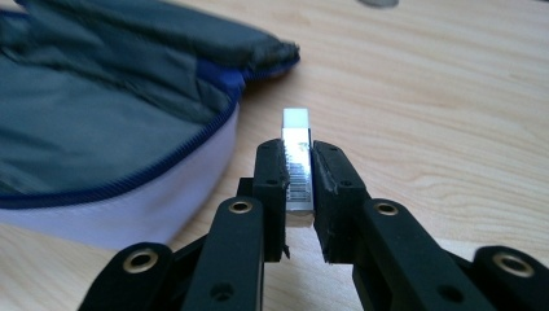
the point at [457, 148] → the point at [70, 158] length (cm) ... 22.9
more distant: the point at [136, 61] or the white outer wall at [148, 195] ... point at [136, 61]
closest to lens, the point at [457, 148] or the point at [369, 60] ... point at [457, 148]
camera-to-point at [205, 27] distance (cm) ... 18.3
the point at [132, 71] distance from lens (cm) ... 18.6
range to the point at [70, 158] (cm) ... 15.3
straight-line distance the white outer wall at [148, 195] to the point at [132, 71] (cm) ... 11.8
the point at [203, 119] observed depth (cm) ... 17.6
